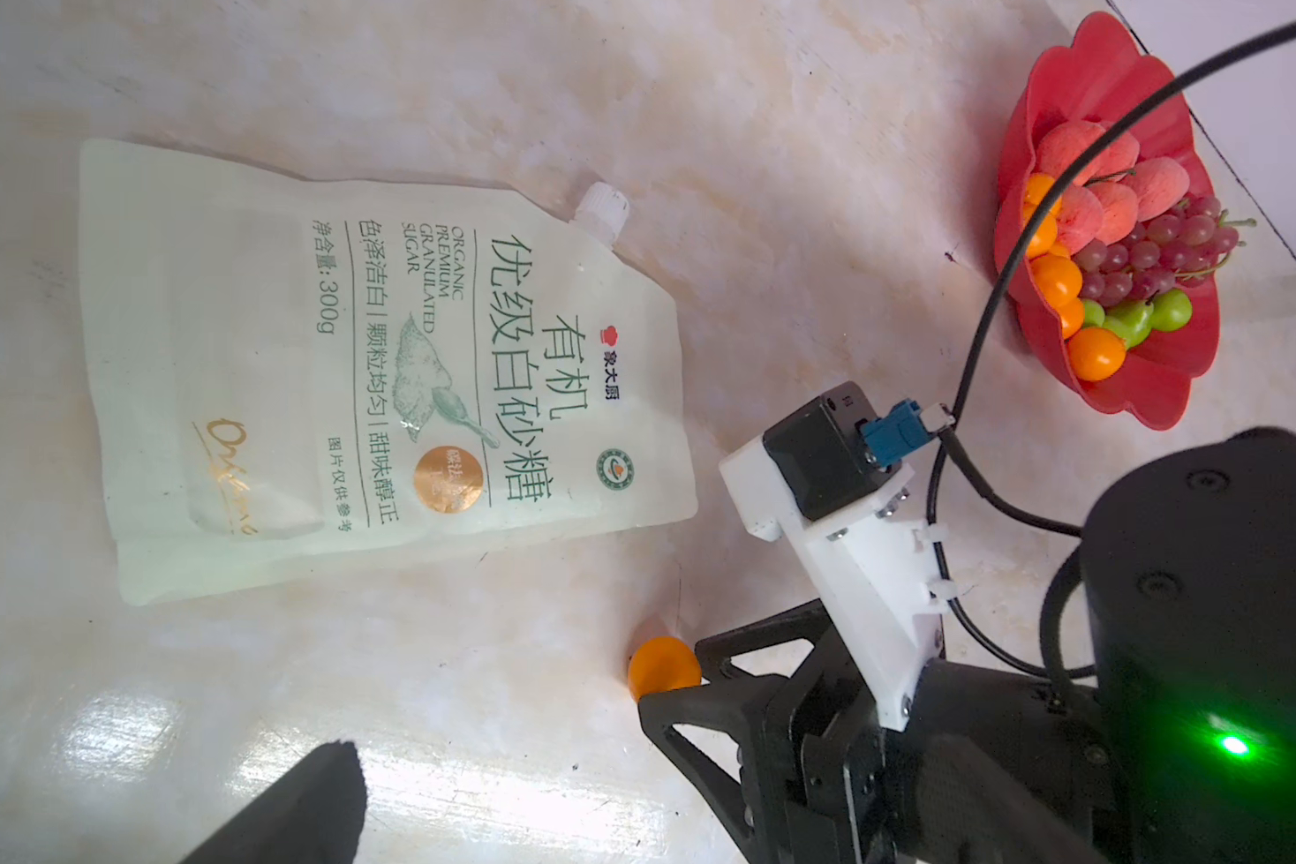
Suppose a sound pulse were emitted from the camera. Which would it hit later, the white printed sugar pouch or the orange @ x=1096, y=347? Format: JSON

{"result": "the orange"}

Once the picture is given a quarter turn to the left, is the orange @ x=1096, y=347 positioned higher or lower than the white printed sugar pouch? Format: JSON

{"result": "higher"}

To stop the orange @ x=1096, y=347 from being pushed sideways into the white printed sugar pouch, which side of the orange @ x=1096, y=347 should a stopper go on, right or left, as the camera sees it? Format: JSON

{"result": "left"}

